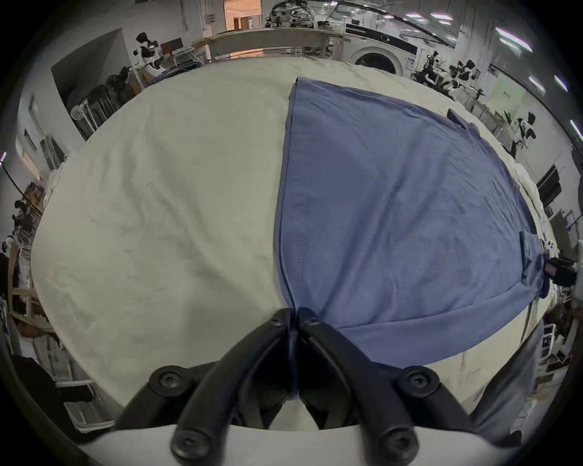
[request] Pixel <390, 242> is how far from the camera (millimeters)? Format: JSON
[reply] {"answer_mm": 152}
[request] Is the camera more than 300 millimetres away from pixel <201, 162>? Format: JSON
[reply] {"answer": false}
[request] Which is nearer in depth, pixel <354, 230> or pixel <209, 120>? Format: JSON
[reply] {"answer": "pixel <354, 230>"}
